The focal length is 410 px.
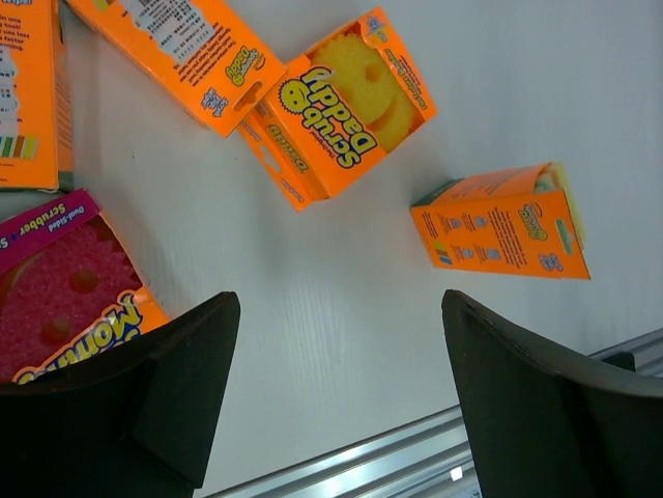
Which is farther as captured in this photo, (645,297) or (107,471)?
(645,297)

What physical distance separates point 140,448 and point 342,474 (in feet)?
1.125

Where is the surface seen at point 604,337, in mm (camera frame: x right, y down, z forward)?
(358, 118, 536)

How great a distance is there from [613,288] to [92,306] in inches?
23.77

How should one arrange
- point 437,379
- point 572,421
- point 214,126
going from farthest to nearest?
point 437,379
point 214,126
point 572,421

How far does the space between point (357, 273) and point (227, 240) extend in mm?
122

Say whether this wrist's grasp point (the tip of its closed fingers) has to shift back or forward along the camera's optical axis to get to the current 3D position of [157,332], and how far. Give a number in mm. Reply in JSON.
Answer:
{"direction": "back", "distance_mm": 47}

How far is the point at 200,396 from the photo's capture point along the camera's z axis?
110 mm

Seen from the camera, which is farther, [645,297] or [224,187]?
[645,297]

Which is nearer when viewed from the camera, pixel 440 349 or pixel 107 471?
pixel 107 471

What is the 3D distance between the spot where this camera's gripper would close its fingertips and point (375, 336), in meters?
0.247

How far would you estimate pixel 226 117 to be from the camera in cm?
27.7

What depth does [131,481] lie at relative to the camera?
78mm

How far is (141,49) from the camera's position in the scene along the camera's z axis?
0.831 feet

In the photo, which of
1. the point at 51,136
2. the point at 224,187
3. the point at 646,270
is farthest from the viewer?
the point at 646,270

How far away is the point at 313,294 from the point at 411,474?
218mm

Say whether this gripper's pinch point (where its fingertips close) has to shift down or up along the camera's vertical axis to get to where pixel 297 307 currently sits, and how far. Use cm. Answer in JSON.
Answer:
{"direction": "down", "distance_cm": 3.1}

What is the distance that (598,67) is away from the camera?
0.518 metres

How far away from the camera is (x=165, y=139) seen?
303mm

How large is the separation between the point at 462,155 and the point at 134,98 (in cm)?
31.0

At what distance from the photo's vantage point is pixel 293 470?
1.161ft

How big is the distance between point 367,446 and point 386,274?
6.50 inches

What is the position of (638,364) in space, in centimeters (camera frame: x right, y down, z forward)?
(42.9, 16.4, 56.9)

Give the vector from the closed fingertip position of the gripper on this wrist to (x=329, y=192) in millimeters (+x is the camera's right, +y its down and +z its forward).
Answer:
(-6, -64, 169)

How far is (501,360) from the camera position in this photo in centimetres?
9.4

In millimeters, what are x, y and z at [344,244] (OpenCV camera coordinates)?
(7, -5, 369)

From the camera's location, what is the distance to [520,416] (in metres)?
0.085
